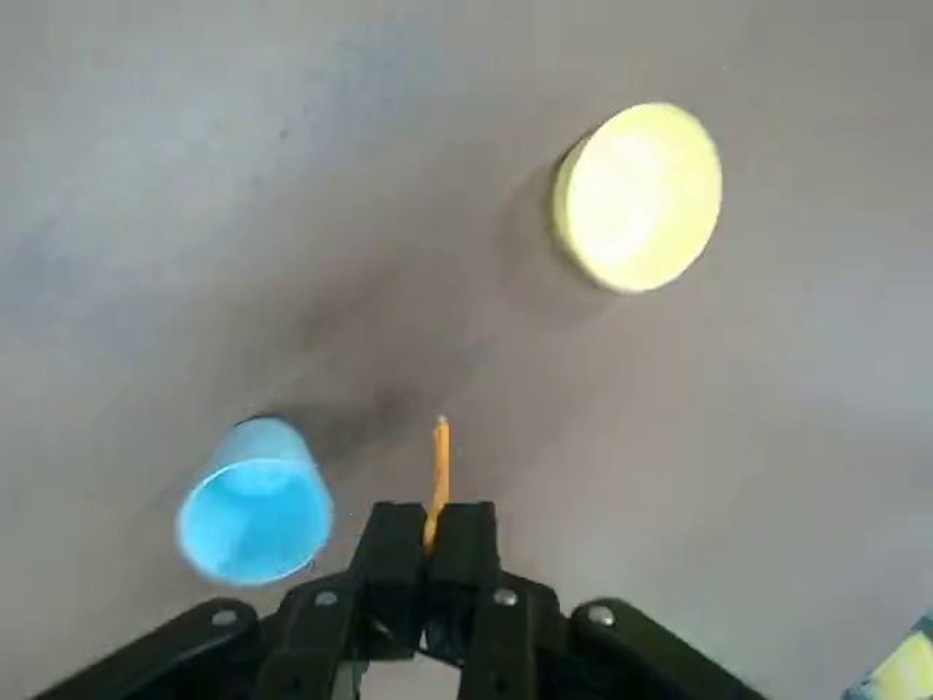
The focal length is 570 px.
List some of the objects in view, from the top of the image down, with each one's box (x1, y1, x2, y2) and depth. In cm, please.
1. yellow cup: [554, 104, 722, 292]; 41.6 cm
2. blue cup: [176, 417, 332, 586]; 36.4 cm

